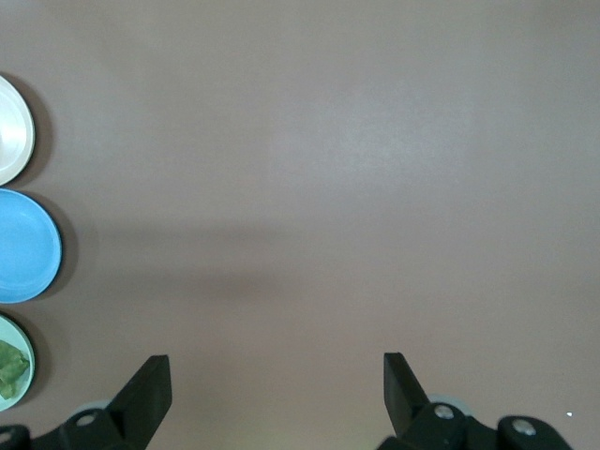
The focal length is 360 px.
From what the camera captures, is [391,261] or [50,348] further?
[50,348]

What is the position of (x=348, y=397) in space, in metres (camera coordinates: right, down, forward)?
(0.086, 0.321, 0.675)

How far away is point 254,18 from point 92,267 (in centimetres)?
51.5

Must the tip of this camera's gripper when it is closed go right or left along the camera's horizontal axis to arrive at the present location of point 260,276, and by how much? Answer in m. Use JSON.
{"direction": "left", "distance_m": 0.064}

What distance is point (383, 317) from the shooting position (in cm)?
65.0

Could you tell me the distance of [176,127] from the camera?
61.1cm

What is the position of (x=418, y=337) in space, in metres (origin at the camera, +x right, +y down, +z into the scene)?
(0.210, 0.200, 0.654)

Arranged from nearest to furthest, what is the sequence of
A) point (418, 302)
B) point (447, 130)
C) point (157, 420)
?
1. point (157, 420)
2. point (447, 130)
3. point (418, 302)

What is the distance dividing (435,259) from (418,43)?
0.359 m

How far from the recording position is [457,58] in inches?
22.94

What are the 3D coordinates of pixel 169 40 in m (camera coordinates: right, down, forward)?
(-0.218, -0.305, 0.590)

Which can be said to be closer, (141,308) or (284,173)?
(284,173)

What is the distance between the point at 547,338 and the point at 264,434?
0.552 metres

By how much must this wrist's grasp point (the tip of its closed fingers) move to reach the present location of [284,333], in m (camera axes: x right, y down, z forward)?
(-0.022, 0.135, 0.496)

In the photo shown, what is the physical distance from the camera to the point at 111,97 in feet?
1.989

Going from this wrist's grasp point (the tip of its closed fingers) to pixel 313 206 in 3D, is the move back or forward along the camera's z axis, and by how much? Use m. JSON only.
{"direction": "forward", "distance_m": 0.460}

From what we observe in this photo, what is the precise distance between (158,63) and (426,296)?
23.86 inches

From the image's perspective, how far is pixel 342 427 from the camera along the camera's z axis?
0.685 metres

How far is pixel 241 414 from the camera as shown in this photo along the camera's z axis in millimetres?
687

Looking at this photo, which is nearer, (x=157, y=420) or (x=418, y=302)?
(x=157, y=420)

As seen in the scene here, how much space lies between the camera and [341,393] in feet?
2.212

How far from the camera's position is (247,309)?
655 mm

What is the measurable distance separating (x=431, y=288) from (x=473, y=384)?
20.5 cm

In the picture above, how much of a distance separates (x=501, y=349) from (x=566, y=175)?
324 mm

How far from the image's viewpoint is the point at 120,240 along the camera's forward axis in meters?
0.642

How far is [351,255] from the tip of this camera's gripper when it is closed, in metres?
0.481

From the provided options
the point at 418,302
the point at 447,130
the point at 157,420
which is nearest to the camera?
the point at 157,420
